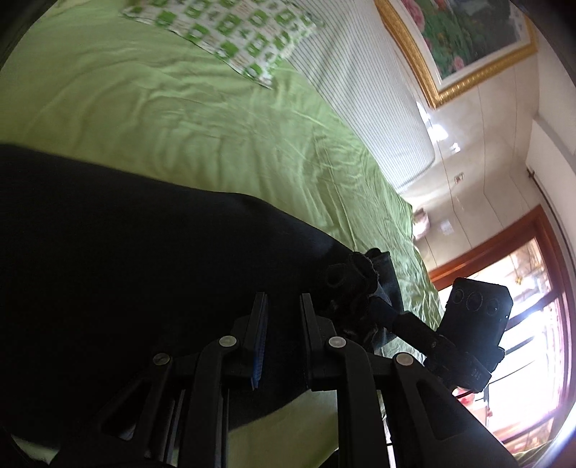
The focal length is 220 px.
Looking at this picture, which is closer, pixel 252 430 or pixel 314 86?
pixel 252 430

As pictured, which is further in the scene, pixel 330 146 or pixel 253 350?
pixel 330 146

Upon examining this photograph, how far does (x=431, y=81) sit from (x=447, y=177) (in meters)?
0.863

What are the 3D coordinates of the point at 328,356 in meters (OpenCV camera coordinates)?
(0.017, 0.042, 0.073)

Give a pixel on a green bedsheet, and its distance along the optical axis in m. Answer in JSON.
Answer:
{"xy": [180, 118], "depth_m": 0.184}

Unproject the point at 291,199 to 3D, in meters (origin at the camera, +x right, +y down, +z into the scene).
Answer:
(0.010, -0.053, 0.278)

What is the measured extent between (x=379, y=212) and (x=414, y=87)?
0.668m

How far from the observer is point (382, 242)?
0.476 m

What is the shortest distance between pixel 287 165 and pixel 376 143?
1.784 feet

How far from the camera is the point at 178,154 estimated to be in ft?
0.552

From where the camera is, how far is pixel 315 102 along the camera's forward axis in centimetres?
47.5

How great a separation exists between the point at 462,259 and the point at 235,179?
84.07 inches

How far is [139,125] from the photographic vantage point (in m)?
0.142

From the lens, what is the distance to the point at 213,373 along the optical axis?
0.059 m

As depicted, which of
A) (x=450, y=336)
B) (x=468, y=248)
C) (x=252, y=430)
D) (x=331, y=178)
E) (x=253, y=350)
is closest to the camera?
(x=253, y=350)

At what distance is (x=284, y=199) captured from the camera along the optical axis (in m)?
0.266

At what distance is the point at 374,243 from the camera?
16.80 inches

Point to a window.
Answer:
(522,324)

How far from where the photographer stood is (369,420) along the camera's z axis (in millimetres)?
41
